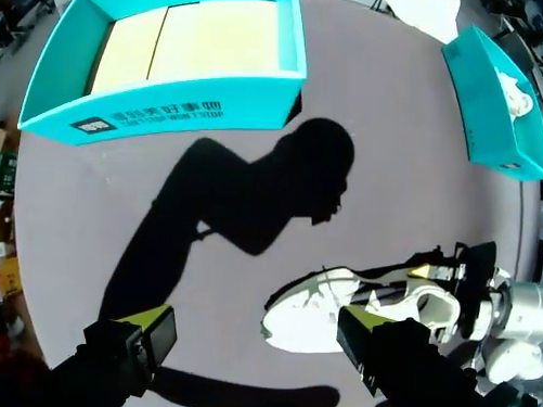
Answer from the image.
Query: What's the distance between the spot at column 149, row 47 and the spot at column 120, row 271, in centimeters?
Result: 38.9 centimeters
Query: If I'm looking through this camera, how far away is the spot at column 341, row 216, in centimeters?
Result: 32.4 centimeters
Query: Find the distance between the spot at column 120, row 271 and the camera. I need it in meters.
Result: 0.293 meters
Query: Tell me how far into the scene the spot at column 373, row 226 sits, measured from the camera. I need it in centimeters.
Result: 32.8 centimeters
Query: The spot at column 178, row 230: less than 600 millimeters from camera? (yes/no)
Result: yes
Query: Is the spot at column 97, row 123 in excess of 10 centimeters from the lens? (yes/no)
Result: yes
